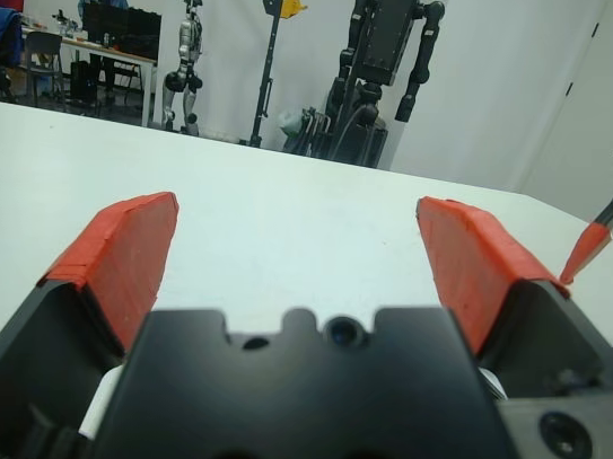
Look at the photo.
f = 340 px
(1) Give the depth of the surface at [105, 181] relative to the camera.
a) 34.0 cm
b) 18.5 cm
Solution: a
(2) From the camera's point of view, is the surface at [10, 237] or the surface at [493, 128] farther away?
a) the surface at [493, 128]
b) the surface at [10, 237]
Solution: a
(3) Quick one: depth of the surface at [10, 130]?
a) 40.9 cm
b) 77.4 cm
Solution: a
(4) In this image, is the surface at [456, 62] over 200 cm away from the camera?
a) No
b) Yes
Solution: b
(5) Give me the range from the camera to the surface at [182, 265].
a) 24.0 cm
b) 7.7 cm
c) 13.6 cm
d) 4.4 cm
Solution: a
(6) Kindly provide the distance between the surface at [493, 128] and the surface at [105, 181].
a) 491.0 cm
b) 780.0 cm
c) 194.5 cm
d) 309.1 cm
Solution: d
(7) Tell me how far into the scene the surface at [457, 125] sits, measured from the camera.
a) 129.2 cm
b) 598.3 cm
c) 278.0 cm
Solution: c
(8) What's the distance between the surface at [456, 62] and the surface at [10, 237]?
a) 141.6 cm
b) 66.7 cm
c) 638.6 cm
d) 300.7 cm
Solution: d
